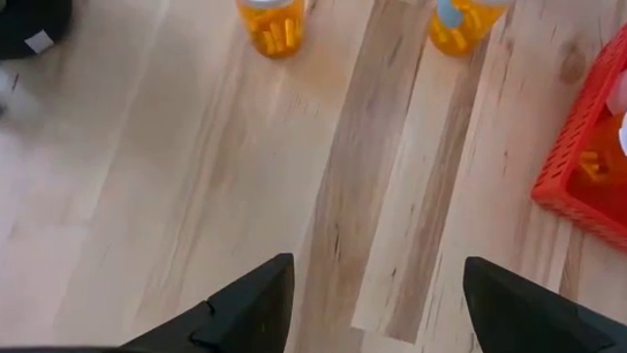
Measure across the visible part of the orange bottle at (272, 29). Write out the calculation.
True size ~ 3.7 cm
Opposite edges: (247, 29), (303, 29)
Size in the image = 303 - 247 = 56 px
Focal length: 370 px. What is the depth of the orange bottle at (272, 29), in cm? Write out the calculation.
Depth = focal length * true size / size in the image = 370 * 3.7 / 56 = 24.4 cm
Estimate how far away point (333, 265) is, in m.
0.243
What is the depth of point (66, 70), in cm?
24.4
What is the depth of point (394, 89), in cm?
26.0
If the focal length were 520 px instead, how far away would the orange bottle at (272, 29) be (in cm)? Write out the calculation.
Depth = focal length * true size / size in the image = 520 * 3.7 / 56 = 34.4 cm
